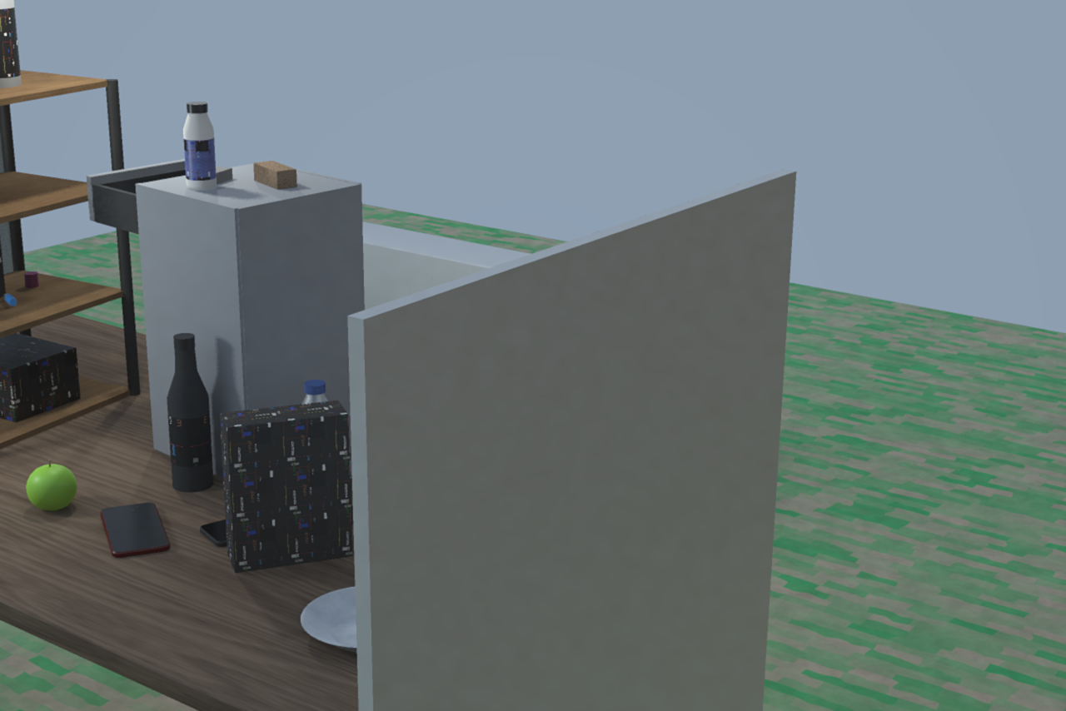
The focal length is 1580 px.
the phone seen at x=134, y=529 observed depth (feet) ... 7.1
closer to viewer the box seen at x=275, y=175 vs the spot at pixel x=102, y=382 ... box seen at x=275, y=175
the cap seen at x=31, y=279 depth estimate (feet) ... 8.7
